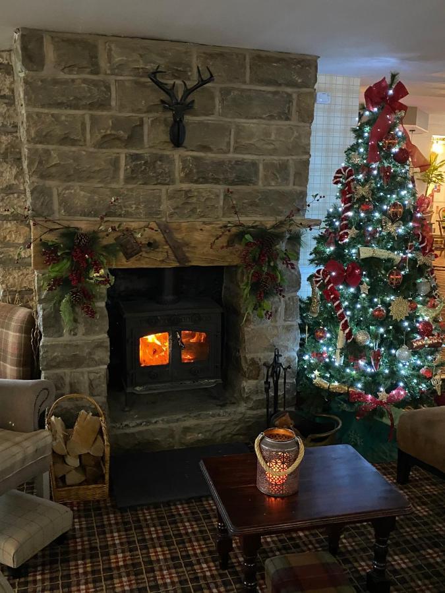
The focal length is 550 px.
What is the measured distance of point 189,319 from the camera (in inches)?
133

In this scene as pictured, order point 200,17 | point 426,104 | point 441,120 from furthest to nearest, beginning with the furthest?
1. point 441,120
2. point 426,104
3. point 200,17

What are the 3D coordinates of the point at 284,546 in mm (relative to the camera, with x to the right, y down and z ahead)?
(278, 1121, 2482)

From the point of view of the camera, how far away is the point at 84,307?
9.57ft

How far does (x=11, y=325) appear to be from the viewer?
3.30 m

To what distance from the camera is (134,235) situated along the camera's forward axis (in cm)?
303

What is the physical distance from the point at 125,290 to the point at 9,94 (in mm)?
1430

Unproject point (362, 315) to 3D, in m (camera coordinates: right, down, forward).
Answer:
(0.85, 0.11, 3.38)

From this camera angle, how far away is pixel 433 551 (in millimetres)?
2463

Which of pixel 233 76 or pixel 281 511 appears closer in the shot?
pixel 281 511

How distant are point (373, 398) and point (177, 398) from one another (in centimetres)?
124

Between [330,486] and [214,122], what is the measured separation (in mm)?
1989

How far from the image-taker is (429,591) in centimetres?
222

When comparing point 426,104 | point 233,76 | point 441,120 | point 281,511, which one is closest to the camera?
point 281,511

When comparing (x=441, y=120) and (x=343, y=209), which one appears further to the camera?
(x=441, y=120)

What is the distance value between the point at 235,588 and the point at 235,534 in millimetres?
444

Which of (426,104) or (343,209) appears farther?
(426,104)

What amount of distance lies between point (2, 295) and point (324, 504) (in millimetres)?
2561

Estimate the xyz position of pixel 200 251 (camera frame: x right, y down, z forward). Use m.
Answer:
(-0.12, -0.26, 3.17)

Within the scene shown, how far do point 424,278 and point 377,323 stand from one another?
39 cm

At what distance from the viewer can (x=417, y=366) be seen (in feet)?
11.3

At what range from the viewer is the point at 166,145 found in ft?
9.91

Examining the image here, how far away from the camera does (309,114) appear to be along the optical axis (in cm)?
324
